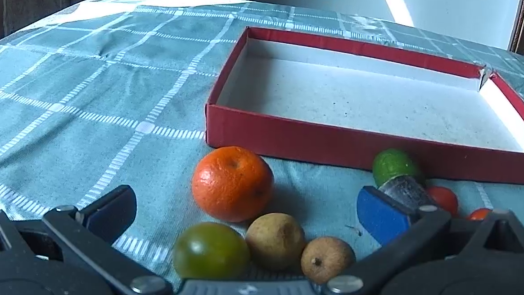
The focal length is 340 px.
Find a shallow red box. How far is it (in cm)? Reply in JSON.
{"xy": [300, 96], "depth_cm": 31.3}
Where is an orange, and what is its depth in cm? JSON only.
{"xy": [233, 180], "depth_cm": 17.2}
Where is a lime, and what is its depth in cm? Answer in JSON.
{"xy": [210, 249], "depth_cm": 13.2}
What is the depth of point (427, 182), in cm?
21.7
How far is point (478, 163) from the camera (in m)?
0.207
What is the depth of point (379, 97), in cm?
32.7
